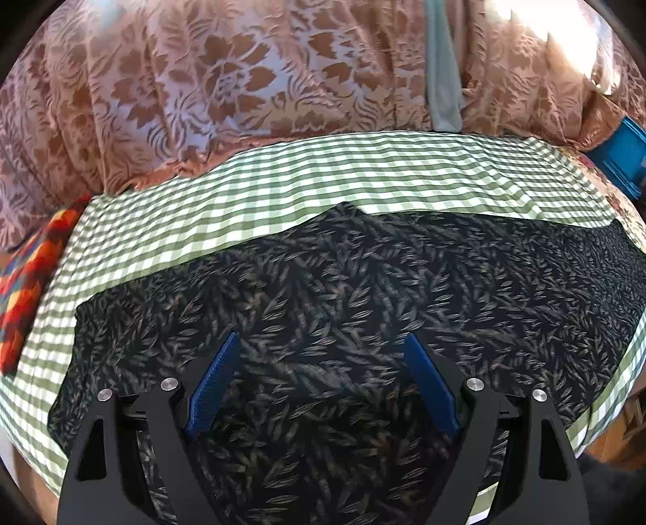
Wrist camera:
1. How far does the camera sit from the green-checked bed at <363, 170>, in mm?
Approximately 324 millimetres.
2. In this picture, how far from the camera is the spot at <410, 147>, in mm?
Approximately 376 millimetres.
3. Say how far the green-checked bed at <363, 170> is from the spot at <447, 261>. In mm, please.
Approximately 198 millimetres.
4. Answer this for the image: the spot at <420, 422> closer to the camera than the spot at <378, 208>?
Yes.
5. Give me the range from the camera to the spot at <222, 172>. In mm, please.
Approximately 359 millimetres.
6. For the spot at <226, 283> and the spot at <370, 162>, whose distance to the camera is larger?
The spot at <370, 162>.
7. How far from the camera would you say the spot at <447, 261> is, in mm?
Approximately 183 millimetres.
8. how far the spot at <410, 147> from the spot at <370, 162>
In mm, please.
Approximately 102 millimetres.
